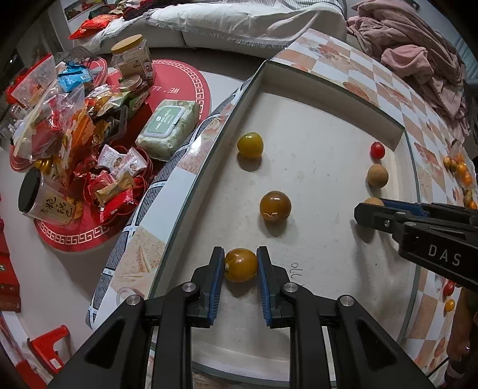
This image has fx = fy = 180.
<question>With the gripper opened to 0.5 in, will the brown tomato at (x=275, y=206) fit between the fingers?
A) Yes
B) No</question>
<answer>B</answer>
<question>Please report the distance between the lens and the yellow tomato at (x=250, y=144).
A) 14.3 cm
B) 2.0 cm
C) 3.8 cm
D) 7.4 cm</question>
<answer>A</answer>
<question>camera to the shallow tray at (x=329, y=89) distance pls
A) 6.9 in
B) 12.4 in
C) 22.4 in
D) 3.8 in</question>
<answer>A</answer>
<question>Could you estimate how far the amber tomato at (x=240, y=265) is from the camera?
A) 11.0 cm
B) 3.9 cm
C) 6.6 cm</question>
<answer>A</answer>
